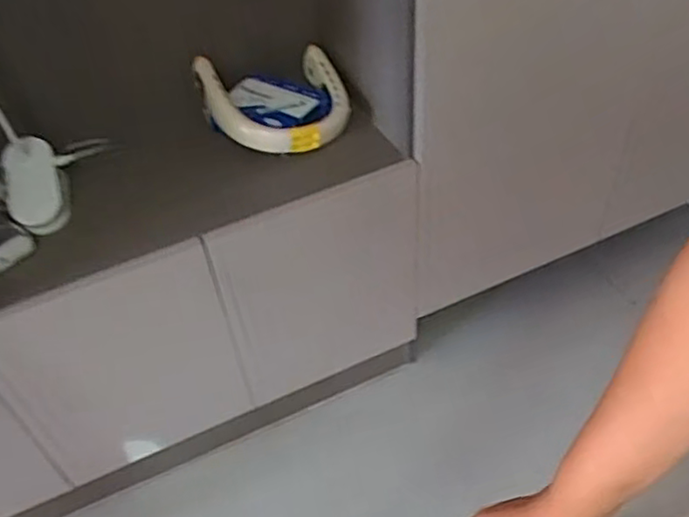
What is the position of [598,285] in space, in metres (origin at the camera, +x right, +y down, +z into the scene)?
(0.479, 0.050, 1.287)

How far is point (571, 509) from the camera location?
466 millimetres

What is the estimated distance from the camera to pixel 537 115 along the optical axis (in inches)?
42.51

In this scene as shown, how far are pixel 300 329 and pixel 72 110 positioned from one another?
50.0 centimetres

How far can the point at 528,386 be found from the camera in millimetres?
1266

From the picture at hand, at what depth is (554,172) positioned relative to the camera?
1.156m

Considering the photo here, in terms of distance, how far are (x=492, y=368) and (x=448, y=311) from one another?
0.166 meters

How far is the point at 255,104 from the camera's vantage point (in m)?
0.947

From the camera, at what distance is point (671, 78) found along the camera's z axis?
3.766 feet

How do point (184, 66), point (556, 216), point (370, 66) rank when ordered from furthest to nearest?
point (556, 216)
point (370, 66)
point (184, 66)

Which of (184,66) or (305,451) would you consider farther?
(305,451)

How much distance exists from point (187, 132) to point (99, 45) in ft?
0.850

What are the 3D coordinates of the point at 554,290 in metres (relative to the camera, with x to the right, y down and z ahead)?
(0.394, 0.060, 1.280)

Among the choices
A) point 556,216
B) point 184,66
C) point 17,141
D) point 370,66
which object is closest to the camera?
point 17,141

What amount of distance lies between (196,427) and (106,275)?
14.50 inches

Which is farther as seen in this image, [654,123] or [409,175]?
[654,123]

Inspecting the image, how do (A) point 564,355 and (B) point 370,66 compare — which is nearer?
(B) point 370,66

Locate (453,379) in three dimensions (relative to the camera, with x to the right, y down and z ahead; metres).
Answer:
(0.205, 0.228, 1.270)

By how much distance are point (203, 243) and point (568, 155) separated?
67.2cm

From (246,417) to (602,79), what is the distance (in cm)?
79.8

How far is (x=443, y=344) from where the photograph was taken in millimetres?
1268

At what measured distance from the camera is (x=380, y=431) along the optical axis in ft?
4.081

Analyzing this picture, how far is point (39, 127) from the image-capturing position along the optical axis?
3.527 feet
